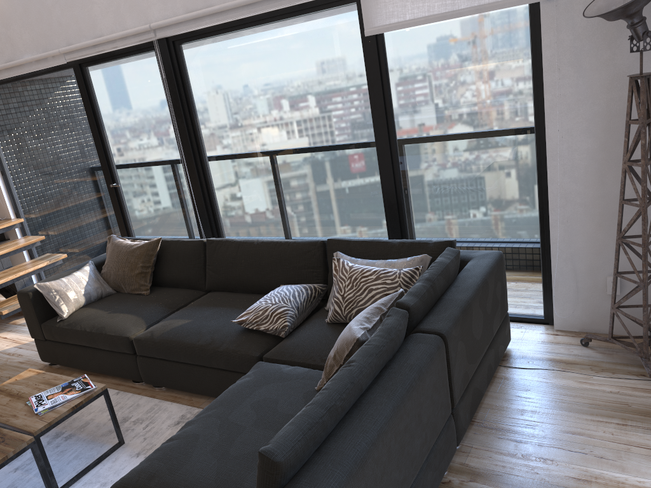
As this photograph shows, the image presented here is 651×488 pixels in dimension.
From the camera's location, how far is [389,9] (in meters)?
3.13

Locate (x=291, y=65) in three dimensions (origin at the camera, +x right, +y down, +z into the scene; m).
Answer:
(-0.22, -1.22, 3.65)

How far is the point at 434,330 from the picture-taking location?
2.29 metres

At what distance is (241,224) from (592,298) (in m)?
2.50

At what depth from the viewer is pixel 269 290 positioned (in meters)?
3.55

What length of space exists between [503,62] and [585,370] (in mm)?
1665

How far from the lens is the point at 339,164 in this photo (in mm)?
3734

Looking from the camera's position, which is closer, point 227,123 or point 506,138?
point 506,138

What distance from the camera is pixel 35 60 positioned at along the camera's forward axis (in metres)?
4.73

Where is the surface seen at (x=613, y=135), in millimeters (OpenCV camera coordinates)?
(1433, -582, 2802)

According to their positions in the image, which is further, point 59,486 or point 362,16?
point 362,16

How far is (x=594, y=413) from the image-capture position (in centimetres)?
253

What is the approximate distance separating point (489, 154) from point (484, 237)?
50 cm

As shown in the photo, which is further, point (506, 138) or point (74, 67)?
point (74, 67)

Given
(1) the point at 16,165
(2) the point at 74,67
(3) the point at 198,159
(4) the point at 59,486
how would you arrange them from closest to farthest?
(4) the point at 59,486
(3) the point at 198,159
(2) the point at 74,67
(1) the point at 16,165

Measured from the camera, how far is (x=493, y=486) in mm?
2218

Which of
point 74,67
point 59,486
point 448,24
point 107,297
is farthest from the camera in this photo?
point 74,67

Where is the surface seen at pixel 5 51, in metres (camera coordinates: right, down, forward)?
(-2.78, -1.75, 4.90)

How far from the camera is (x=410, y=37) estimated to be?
127 inches

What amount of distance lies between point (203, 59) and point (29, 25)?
5.79ft

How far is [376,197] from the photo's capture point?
3.68 meters

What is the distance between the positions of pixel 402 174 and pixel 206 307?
1480mm

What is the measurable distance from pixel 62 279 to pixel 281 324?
5.98ft
